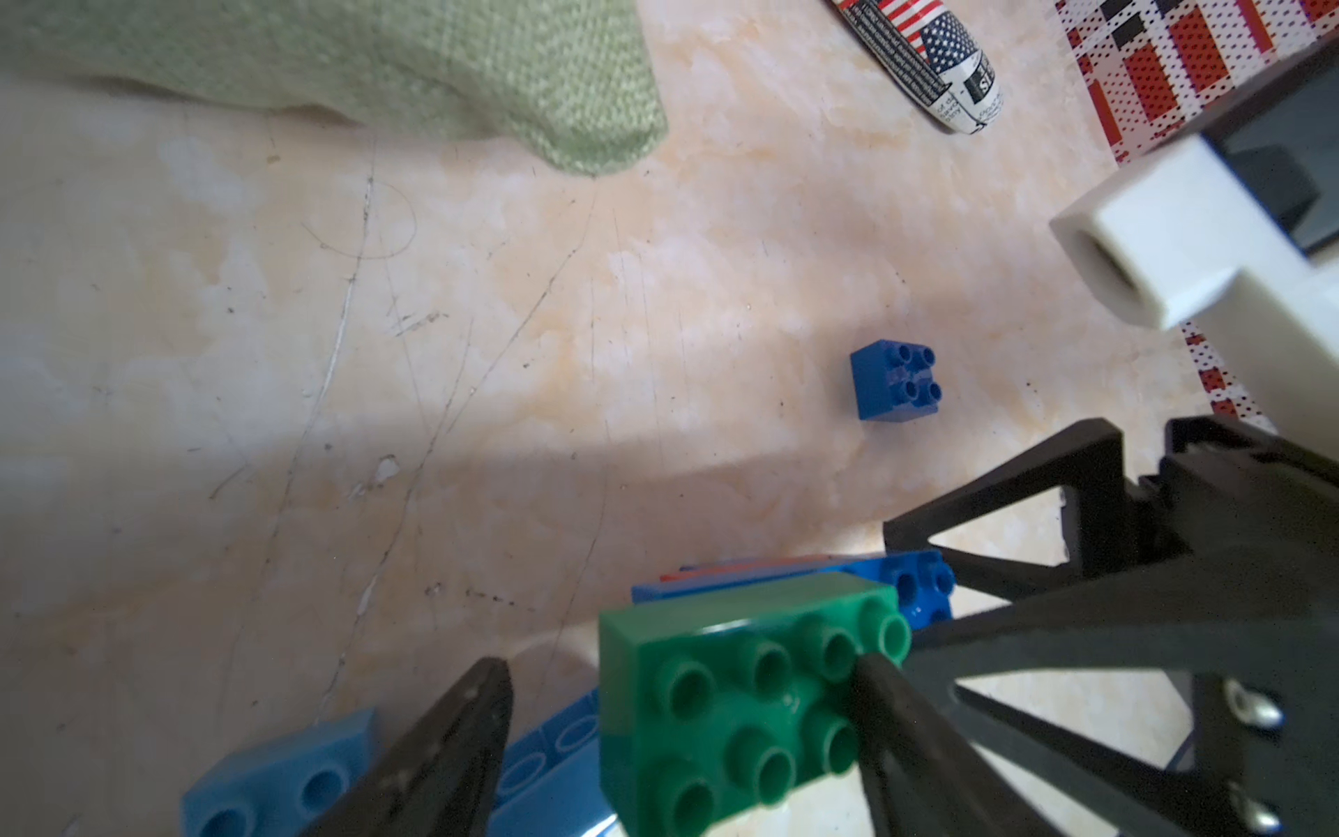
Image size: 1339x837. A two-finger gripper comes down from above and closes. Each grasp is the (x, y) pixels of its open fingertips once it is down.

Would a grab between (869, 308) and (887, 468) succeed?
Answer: Yes

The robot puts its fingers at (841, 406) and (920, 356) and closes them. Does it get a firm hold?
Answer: Yes

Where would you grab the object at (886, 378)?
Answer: [[884, 321], [893, 458]]

